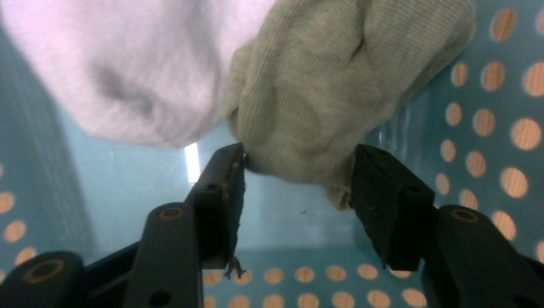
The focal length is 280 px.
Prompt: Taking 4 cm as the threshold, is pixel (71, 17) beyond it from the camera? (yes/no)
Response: yes

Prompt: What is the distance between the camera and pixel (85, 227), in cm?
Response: 15.0

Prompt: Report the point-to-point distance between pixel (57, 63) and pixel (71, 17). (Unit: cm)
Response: 1.3

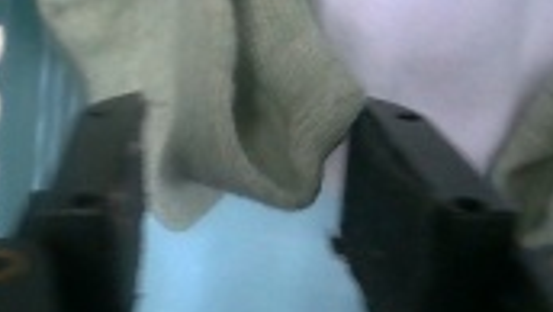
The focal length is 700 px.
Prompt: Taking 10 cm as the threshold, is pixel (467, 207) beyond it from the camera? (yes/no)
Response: no

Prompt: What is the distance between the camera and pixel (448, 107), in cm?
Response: 13.9

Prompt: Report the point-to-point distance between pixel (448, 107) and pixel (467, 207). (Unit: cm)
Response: 6.2

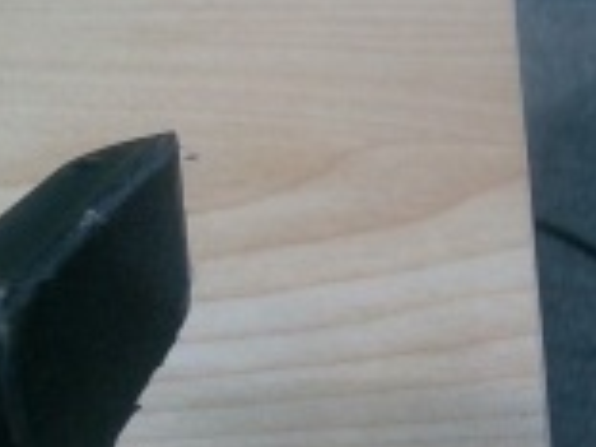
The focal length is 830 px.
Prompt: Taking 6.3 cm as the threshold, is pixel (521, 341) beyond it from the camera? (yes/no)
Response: yes

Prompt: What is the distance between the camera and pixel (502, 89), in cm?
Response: 20.0

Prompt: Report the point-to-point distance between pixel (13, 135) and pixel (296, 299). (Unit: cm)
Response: 8.4

